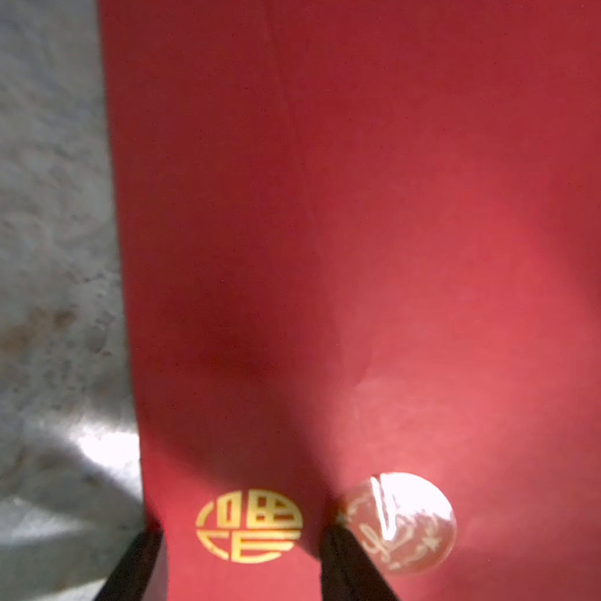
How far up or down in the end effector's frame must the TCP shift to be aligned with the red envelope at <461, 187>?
up: 7.7 centimeters
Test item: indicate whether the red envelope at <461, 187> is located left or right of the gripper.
right
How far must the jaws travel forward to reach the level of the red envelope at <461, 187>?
0.7 centimeters
